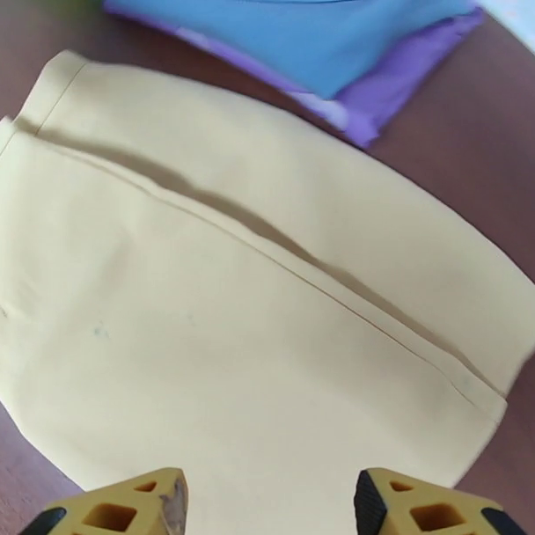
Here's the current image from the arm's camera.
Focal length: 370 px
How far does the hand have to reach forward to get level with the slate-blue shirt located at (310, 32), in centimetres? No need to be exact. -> The slate-blue shirt located at (310, 32) is 14 centimetres ahead.
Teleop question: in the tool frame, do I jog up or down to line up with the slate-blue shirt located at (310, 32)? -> For pointing at the slate-blue shirt located at (310, 32), the required vertical shift in the gripper's own frame is up.
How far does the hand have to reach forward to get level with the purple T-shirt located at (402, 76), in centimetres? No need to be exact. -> The purple T-shirt located at (402, 76) is 17 centimetres ahead.
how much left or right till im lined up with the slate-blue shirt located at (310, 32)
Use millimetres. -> Approximately 13 millimetres to the right.
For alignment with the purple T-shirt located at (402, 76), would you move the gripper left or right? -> Right, that's it.
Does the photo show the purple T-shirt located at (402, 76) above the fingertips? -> Yes.
